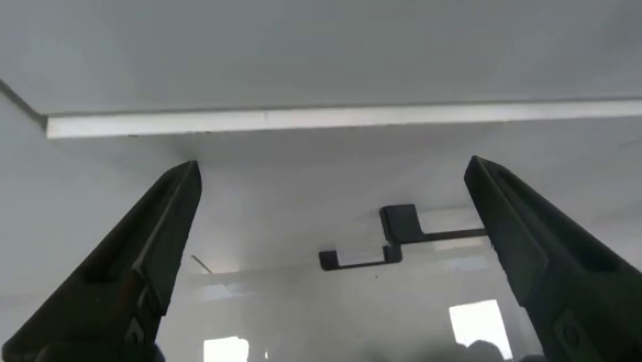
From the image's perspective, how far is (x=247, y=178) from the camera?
0.529ft

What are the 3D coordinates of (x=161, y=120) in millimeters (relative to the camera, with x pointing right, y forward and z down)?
(-55, 120, -21)

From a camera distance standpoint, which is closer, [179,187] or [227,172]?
[179,187]

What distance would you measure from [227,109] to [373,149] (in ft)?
0.200

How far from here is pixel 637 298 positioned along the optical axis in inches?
2.84

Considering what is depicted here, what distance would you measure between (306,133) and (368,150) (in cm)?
3.2

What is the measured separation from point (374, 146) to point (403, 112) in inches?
0.74

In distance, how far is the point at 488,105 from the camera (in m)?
0.144

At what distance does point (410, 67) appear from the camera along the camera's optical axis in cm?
12.7

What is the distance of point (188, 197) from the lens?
123 millimetres

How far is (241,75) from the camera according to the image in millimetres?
113

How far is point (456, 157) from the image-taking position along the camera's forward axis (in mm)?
167

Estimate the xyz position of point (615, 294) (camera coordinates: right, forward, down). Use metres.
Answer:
(0.060, 0.073, 0.023)

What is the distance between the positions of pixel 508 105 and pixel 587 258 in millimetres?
80

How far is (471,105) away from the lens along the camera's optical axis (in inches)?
5.59
